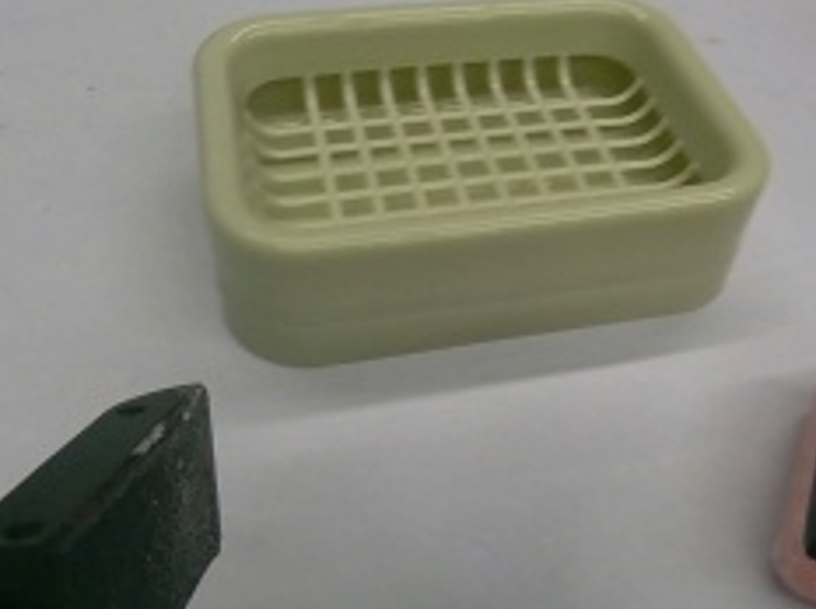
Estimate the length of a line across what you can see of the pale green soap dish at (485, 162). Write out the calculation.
True size ≈ 11.9 cm
Opposite edges: (207, 198), (762, 148)
Size in pixels = √((762 − 207)² + (198 − 148)²) = 557 px
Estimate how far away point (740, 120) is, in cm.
17.3
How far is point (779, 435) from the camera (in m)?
0.163
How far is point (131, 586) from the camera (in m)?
0.073
